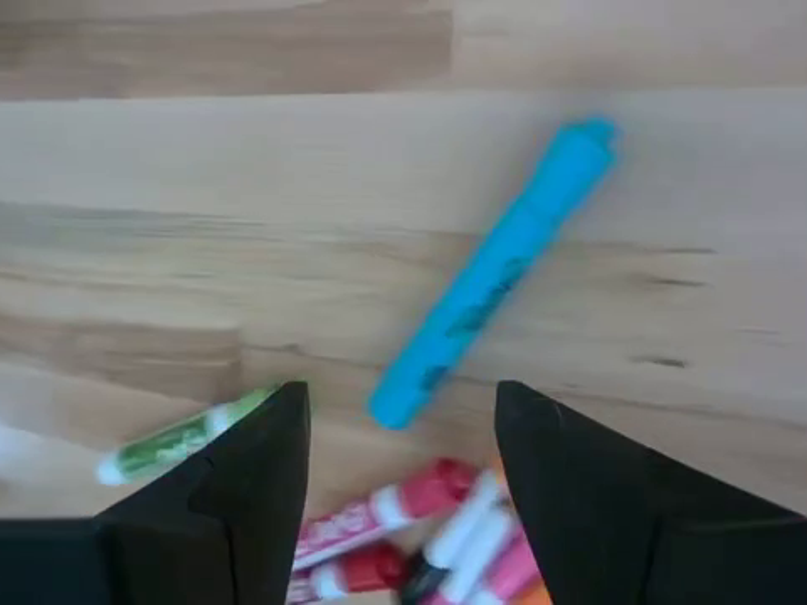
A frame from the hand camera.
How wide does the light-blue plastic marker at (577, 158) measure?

1.5 cm

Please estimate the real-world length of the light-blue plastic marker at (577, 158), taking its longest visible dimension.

11.9 cm

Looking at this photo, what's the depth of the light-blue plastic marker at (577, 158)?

14.6 cm

